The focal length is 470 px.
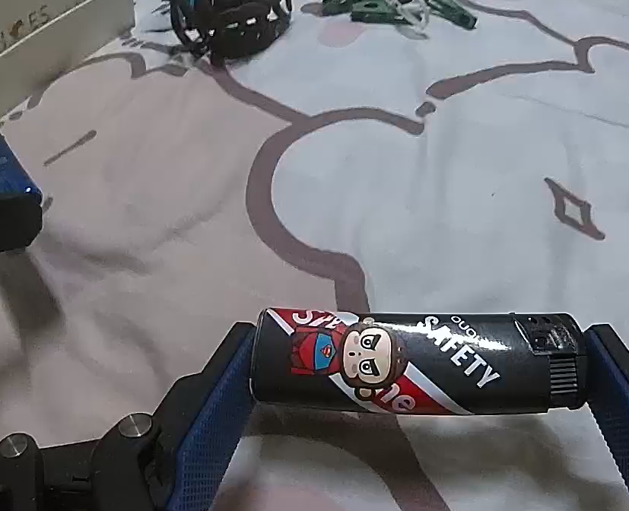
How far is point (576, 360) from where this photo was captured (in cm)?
9.6

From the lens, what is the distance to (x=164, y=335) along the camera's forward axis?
158mm

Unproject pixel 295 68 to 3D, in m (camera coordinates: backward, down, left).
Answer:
(-0.268, -0.111, 0.015)

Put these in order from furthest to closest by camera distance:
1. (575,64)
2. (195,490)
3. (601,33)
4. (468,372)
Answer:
(601,33) > (575,64) > (468,372) > (195,490)

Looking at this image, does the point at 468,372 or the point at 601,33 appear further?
the point at 601,33

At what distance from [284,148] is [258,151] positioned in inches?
0.50

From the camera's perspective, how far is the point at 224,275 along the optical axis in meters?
0.172

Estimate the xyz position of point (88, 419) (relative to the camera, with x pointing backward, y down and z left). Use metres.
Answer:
(-0.139, 0.055, 0.078)

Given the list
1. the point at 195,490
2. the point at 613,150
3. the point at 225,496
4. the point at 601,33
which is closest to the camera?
the point at 195,490

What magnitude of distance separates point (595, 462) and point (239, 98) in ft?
0.781

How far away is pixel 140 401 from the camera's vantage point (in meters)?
0.143

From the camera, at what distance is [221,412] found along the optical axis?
95 mm

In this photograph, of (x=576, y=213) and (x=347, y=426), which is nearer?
(x=347, y=426)

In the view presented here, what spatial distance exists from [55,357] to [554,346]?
0.164 meters

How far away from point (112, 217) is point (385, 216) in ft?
0.394

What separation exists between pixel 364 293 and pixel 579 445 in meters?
0.087

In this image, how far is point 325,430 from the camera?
132 mm

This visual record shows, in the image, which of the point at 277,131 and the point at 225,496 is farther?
the point at 277,131

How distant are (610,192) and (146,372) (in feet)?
0.675

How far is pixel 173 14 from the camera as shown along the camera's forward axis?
0.969 feet

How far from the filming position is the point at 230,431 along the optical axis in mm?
100

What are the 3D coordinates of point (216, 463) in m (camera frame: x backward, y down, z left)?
(-0.091, 0.043, 0.022)

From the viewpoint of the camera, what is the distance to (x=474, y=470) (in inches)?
4.65
